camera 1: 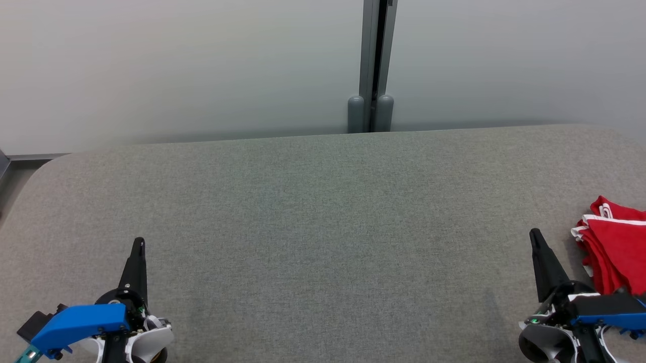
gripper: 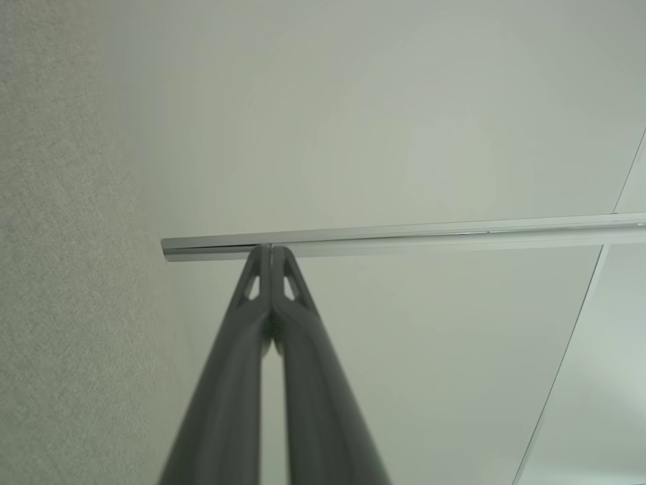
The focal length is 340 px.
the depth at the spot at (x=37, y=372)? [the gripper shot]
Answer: Around 17.9 cm.
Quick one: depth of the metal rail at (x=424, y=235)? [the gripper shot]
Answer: 78.1 cm from the camera.
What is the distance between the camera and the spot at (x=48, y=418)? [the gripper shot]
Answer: It's roughly 18.6 cm from the lens.
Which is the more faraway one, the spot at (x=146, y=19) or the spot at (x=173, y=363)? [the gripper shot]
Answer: the spot at (x=146, y=19)
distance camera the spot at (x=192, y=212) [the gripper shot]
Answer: Its depth is about 69.9 cm.
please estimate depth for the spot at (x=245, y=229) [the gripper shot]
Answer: It's roughly 73.4 cm from the lens.
